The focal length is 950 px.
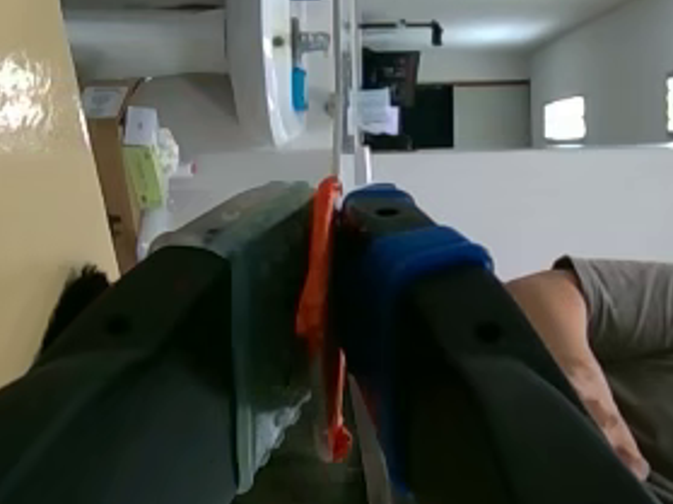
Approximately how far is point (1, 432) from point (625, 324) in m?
1.044

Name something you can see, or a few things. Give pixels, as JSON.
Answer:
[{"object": "thin paddle", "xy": [338, 49]}]

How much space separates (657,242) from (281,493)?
5.681 ft

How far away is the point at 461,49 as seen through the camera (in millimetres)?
3133

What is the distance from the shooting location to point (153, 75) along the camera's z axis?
7.824 ft

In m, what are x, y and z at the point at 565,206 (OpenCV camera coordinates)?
(0.628, -0.126, 2.543)

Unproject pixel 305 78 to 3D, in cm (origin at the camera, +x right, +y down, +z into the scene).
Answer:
(-8.4, -48.2, 260.9)

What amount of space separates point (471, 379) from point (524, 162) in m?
2.527

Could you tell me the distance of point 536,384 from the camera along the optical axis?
0.081 metres

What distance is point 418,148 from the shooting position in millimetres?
2820

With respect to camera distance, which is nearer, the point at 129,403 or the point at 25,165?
the point at 129,403

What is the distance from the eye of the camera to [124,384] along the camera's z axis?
83 mm

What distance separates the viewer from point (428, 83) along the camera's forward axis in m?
3.112

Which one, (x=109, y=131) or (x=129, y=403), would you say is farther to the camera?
(x=109, y=131)

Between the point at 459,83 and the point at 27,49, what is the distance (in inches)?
117.45

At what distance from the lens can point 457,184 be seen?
8.408ft

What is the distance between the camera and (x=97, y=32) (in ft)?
7.634
